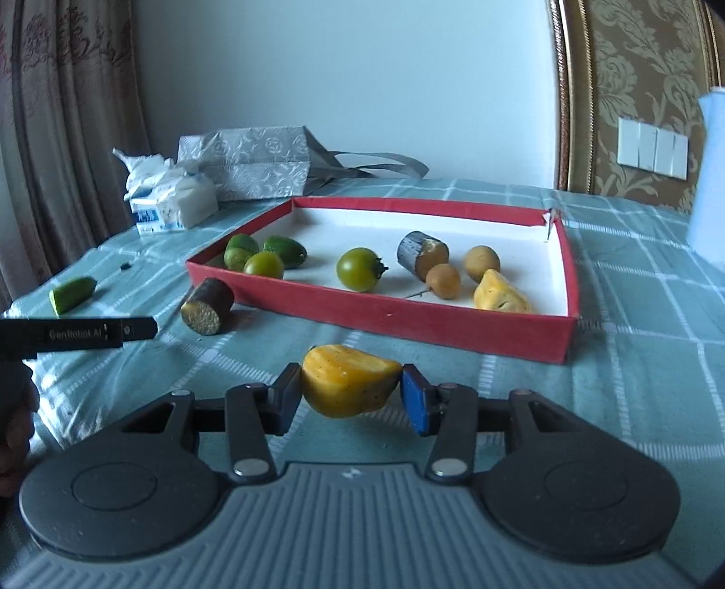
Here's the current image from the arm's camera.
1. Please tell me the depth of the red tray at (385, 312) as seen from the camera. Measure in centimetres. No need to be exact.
About 21 centimetres
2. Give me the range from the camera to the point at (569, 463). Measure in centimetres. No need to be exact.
About 5 centimetres
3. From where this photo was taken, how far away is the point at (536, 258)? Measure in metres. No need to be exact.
About 0.28 metres
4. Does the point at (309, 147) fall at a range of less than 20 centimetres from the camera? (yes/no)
No
